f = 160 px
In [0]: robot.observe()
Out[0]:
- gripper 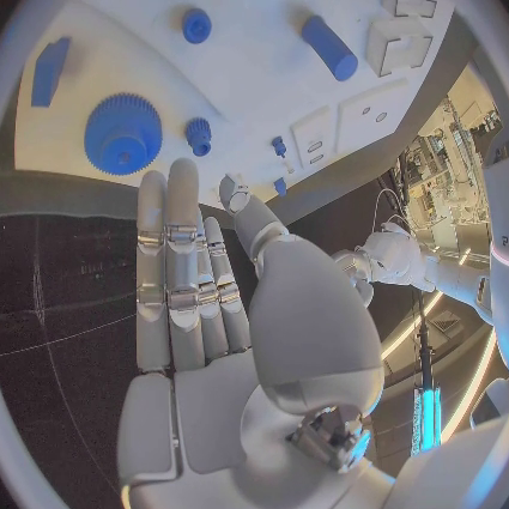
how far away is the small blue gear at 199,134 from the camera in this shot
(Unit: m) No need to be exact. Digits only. 0.12
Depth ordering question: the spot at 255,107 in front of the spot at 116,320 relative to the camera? Yep.
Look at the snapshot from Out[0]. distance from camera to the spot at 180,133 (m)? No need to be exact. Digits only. 0.12
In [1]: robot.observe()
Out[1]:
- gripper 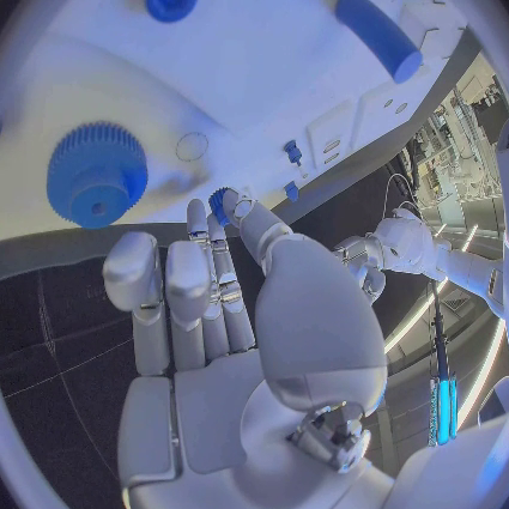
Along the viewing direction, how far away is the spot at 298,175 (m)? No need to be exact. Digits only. 0.24
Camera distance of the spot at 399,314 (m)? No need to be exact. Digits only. 0.99
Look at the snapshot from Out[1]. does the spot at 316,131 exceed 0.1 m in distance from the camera Yep.
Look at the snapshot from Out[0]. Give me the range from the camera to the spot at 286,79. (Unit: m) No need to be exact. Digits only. 0.10
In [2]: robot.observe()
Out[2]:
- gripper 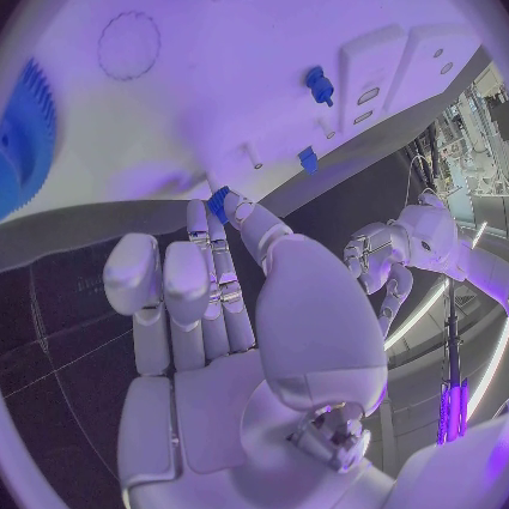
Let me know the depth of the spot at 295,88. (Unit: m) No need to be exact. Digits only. 0.08
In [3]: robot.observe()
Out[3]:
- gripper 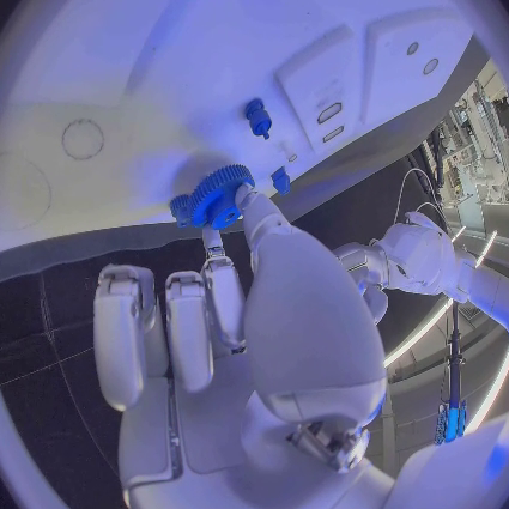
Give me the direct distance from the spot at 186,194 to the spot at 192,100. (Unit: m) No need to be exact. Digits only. 0.09
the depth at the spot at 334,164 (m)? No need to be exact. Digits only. 0.25
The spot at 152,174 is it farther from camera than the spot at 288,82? Yep.
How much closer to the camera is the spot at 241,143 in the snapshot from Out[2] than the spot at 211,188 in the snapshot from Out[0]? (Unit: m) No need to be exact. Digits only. 0.11
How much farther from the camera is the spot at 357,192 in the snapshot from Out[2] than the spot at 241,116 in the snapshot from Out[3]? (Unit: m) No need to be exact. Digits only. 0.48
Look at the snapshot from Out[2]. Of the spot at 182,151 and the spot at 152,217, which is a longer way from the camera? spot at 152,217
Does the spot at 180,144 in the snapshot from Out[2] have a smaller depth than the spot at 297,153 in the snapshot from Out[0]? Yep.
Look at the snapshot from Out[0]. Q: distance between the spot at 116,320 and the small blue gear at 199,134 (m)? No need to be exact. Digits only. 0.71
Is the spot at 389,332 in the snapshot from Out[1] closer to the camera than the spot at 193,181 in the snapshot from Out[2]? Nope.
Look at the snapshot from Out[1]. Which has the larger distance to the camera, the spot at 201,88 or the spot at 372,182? spot at 372,182
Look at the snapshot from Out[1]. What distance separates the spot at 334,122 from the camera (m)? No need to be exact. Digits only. 0.13
